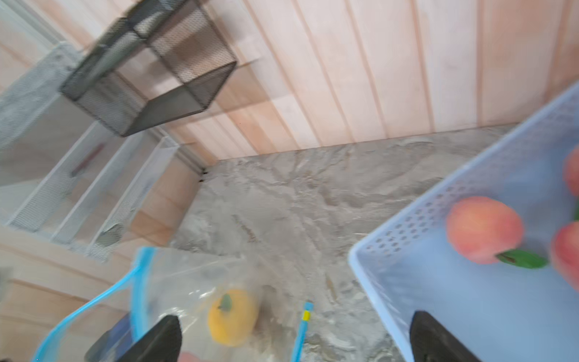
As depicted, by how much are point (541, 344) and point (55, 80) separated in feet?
2.879

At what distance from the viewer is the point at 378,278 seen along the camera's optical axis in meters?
0.348

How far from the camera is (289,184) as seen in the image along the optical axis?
0.570 m

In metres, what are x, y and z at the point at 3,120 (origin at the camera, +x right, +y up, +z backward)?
(-0.533, 0.104, -0.463)

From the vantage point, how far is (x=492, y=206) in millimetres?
269

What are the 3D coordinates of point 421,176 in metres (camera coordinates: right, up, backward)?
(0.219, 0.007, -0.404)

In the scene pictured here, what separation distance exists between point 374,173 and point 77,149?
649 millimetres

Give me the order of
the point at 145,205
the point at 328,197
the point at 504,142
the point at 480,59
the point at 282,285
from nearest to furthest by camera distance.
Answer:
the point at 504,142 < the point at 480,59 < the point at 282,285 < the point at 328,197 < the point at 145,205

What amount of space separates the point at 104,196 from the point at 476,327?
75.0cm

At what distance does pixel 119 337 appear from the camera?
0.545 meters

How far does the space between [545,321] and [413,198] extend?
0.632 feet

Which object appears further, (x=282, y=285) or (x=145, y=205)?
(x=145, y=205)

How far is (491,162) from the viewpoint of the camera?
28.7cm

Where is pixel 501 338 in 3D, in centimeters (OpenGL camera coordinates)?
(22.5, -15.6, -25.2)

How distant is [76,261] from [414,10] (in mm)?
856

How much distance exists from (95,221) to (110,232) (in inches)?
1.70

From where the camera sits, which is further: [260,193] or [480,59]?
[260,193]

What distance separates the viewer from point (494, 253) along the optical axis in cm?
26.2

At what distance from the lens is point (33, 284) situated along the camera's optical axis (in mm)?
559

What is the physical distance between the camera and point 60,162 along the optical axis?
549 mm

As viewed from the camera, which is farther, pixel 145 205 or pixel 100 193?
pixel 145 205

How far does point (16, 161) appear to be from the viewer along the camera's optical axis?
19.93 inches

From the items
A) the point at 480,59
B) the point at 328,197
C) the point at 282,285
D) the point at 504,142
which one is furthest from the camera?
the point at 328,197
